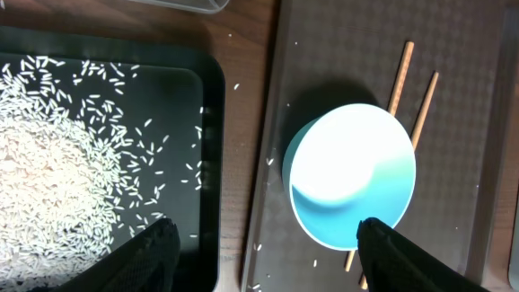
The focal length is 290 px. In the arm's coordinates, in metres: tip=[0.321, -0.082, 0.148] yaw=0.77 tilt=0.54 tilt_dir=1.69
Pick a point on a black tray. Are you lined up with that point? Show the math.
Black tray: at (177, 85)
Going straight down, the gripper lands at: (200, 164)
Offset right in the image ≈ -0.019 m
Offset up in the image ≈ 0.063 m
Image right, in the arm's axes = (cos(yaw), sin(yaw)) = (cos(0.77), sin(0.77)) = (0.718, 0.696)
Image up, in the arm's axes = (-sin(yaw), cos(yaw)) = (-0.696, 0.718)
Move = offset right × image right + offset up × image up = -0.019 × (0.718, 0.696) + 0.063 × (-0.696, 0.718) = (-0.057, 0.032) m
Goal = tip + move = (0.321, -0.082) + (-0.057, 0.032) = (0.264, -0.050) m
Length of the move = √((-0.057)² + 0.032²) = 0.065 m
Lined up (within 0.02 m)? 0.065 ≥ 0.02, so no
